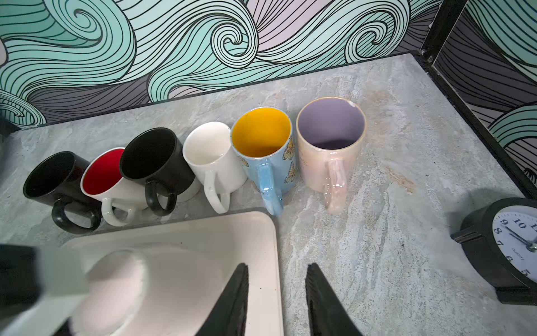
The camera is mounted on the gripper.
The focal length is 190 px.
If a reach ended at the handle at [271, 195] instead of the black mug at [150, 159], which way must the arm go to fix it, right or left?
left

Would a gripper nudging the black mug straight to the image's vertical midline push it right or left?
right

